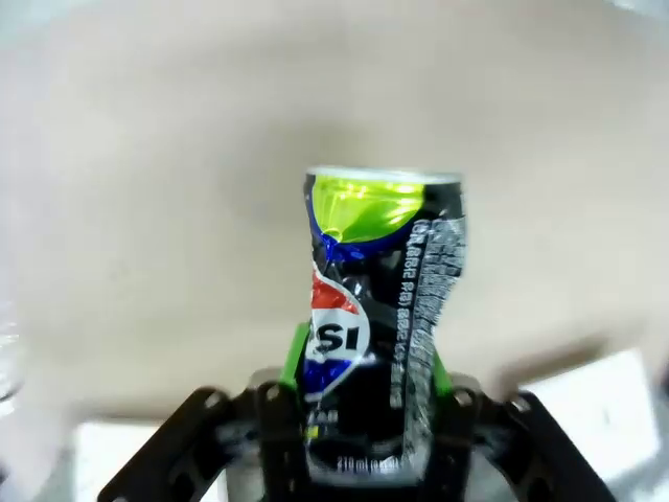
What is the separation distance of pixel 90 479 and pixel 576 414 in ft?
1.246

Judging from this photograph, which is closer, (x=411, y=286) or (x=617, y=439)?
(x=411, y=286)

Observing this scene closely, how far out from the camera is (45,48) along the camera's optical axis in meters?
0.154

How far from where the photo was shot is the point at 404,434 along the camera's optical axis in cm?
10.8

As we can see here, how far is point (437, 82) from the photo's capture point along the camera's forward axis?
0.187 m

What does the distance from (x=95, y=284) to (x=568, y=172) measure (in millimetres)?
322

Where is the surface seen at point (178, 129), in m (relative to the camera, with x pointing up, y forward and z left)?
(0.069, 0.185, 0.084)

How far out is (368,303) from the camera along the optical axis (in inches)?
3.87

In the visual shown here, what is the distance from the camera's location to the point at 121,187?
19.4cm

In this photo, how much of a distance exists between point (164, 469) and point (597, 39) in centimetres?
31.0

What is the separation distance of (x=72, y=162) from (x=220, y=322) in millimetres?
139

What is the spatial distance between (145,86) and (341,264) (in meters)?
0.160

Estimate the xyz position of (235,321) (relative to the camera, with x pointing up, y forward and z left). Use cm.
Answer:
(-4.2, 23.6, 6.3)

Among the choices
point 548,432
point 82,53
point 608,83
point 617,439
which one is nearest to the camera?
point 548,432

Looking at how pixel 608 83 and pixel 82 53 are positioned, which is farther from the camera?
pixel 608 83

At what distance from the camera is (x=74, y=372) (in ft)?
0.800

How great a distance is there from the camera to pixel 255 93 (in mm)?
182

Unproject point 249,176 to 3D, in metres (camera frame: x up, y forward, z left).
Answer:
(0.044, 0.200, 0.046)

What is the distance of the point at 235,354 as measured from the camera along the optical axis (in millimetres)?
247

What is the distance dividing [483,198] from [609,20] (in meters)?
0.167

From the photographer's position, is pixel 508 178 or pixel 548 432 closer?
pixel 548 432

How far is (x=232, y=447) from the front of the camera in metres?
0.103

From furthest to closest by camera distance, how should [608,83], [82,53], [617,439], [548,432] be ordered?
[617,439] > [608,83] > [82,53] > [548,432]
